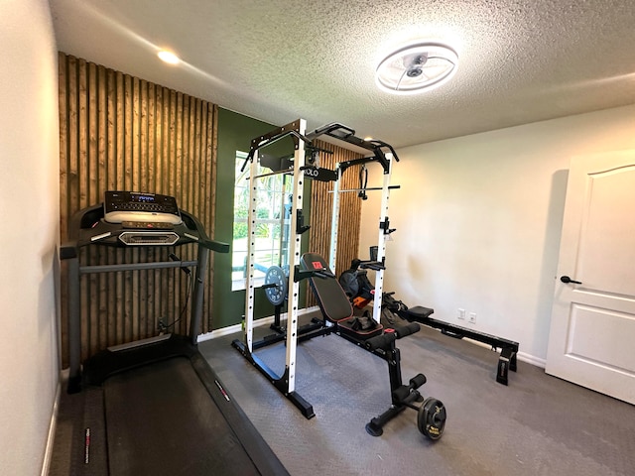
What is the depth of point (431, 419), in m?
1.748
